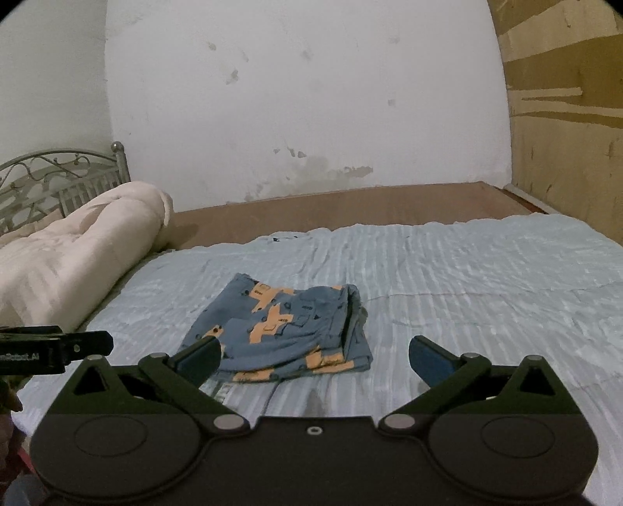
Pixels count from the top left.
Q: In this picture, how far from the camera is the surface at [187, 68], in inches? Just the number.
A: 46.7
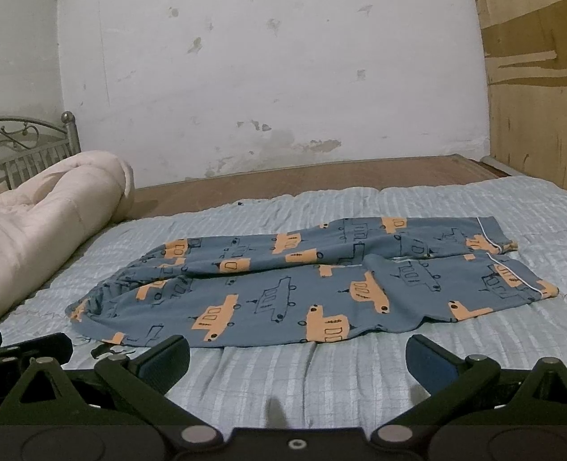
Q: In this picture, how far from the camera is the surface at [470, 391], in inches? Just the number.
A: 2.5
